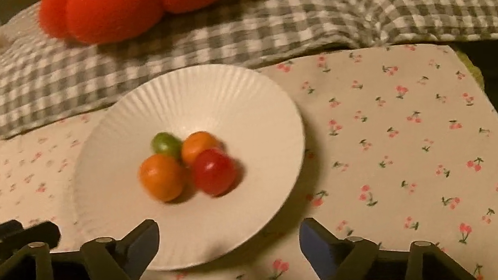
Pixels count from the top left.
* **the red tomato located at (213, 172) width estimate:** 3.9 cm
